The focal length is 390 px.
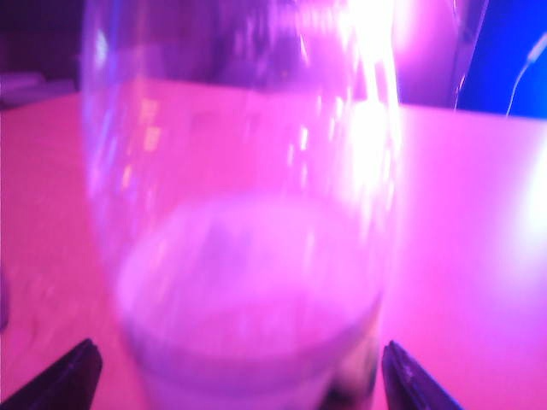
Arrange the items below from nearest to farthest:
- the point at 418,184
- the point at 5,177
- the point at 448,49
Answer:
the point at 418,184 < the point at 5,177 < the point at 448,49

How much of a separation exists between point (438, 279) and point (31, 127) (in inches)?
26.22

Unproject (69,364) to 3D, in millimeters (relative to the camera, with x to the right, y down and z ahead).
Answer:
(-48, 37, 90)

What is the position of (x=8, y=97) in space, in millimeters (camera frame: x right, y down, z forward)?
(-1377, -541, 1983)

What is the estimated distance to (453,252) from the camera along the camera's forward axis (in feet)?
1.013

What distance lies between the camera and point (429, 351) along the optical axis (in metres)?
0.226

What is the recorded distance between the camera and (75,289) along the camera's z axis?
28.5cm

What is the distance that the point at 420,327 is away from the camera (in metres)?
0.242

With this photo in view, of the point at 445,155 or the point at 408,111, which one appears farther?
the point at 408,111

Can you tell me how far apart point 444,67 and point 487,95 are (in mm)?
218

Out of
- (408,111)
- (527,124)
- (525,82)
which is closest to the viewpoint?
(527,124)

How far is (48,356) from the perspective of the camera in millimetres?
232

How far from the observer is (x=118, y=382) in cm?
21.5

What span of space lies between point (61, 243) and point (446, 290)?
312 mm

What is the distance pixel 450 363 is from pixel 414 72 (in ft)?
3.669

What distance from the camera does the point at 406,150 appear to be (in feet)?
1.642

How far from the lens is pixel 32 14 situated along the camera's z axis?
8.041 feet

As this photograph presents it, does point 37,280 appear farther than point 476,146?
No

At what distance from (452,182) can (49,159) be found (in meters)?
0.501

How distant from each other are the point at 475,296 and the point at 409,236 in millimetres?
78

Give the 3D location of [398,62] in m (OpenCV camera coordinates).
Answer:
(0.366, -0.429, 1.187)

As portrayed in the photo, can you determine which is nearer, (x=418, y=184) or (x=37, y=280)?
(x=37, y=280)

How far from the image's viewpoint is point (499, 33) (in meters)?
0.928
